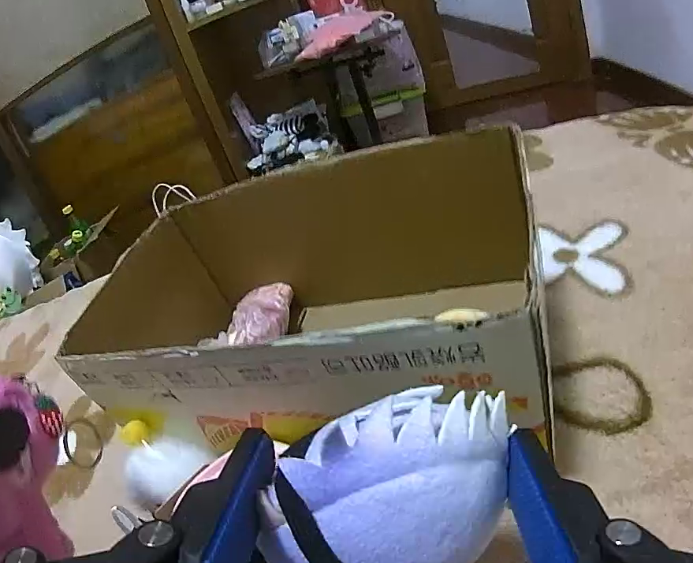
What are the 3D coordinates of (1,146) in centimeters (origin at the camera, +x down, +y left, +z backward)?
(-47.9, 119.3, -131.6)

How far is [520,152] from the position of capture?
0.213 m

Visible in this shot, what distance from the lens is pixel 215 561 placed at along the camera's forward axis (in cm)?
7.0

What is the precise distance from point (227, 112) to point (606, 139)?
122.9 cm

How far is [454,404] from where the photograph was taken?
0.104 meters

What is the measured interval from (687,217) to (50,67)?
1620 mm

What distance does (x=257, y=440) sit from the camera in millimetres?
106

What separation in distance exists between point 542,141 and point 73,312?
22.91 inches

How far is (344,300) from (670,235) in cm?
23.9

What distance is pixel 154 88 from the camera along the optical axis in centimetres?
137.3

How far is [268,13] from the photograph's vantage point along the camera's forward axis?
4.622 ft

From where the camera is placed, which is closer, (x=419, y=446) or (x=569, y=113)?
(x=419, y=446)

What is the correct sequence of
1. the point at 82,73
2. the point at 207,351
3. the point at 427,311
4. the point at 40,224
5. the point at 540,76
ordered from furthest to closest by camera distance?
the point at 540,76 → the point at 40,224 → the point at 82,73 → the point at 427,311 → the point at 207,351

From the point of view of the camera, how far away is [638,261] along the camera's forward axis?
10.92 inches

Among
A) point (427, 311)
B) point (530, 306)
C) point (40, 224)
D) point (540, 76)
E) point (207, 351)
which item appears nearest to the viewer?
point (530, 306)

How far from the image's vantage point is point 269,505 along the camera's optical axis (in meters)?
0.097

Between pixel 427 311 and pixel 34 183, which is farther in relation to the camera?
pixel 34 183

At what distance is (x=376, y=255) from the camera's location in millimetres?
316

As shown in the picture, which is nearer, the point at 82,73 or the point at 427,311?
the point at 427,311

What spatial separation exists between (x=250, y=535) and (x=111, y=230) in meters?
1.441

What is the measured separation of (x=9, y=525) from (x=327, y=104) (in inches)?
64.31

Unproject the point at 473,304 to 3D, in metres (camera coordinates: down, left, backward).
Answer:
(0.014, -0.080, -0.301)

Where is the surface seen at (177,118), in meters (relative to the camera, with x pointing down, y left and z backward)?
(-0.520, 0.542, -1.426)
